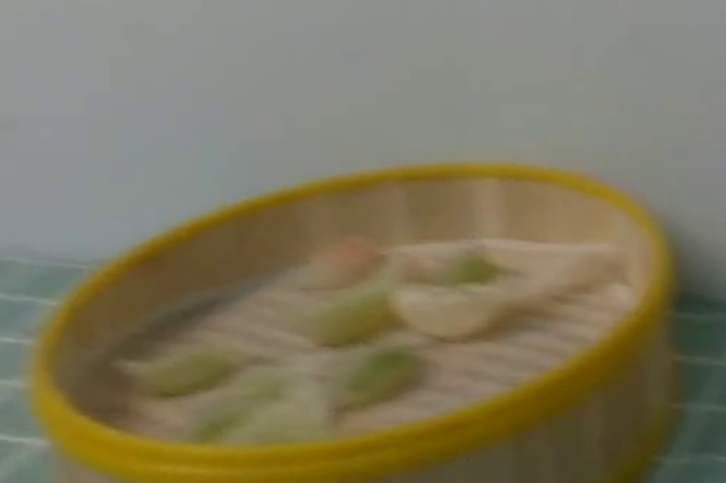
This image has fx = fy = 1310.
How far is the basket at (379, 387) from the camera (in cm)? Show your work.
Physical span: about 22.3 cm
Endpoints: (56, 467), (667, 317)
Span in the image = sqrt((667 - 56)^2 + (467 - 317)^2) = 629 px
Depth = focal length * physical span / span in the image = 1310 * 22.3 / 629 = 46.4 cm
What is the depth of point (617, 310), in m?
0.56
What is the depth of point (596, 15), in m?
0.58
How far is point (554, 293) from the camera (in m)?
0.58
